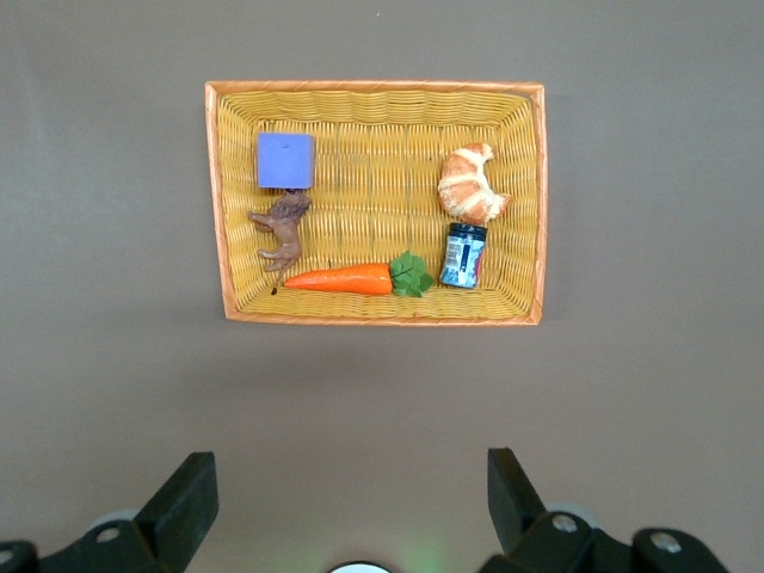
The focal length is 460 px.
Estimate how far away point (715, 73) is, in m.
0.574
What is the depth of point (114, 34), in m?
0.580
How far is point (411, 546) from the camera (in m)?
0.678
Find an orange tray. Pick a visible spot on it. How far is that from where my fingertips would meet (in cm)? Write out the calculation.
Where the fingertips would meet: pixel (354, 456), depth ≈ 16.4 cm
Orange tray: pixel (536, 202), depth ≈ 54.9 cm
Ahead = object depth - fingertip depth = 54.9 - 16.4 = 38.5 cm
Right of the fingertips ≈ 19.1 cm
Down from the fingertips ≈ -16.2 cm
Distance = √(ahead² + right² + down²) = √(38.5² + 19.1² + (-16.2)²) = 45.9 cm
